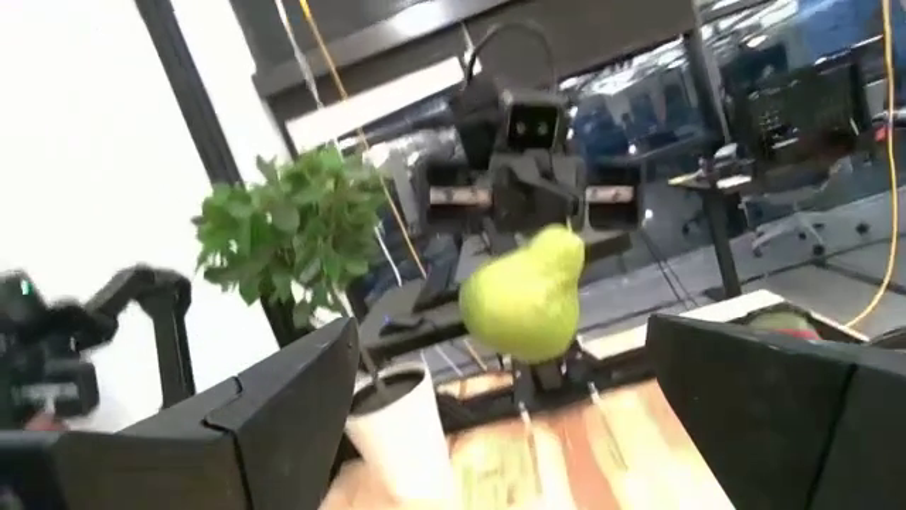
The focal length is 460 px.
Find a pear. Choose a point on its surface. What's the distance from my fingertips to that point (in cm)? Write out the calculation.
Where the fingertips would meet: pixel (506, 332), depth ≈ 10.9 cm
Pear: pixel (520, 291), depth ≈ 27.9 cm
Forward = object depth - fingertip depth = 27.9 - 10.9 = 17.0 cm
Right of the fingertips ≈ 2.5 cm
Down from the fingertips ≈ 0.3 cm
Straight-line distance = √(forward² + right² + down²) = √(17.0² + 2.5² + 0.3²) = 17.2 cm
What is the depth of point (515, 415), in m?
0.691
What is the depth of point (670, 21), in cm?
324.9
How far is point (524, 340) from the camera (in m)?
0.284
